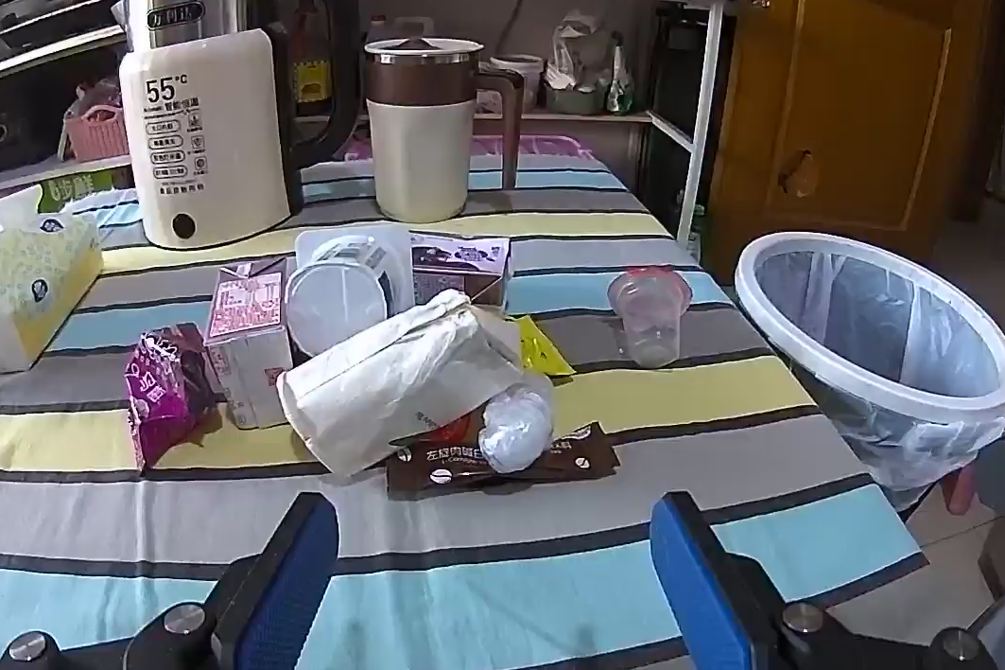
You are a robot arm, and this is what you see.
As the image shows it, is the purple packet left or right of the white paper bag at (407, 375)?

Left.

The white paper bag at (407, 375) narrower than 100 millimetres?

Yep.

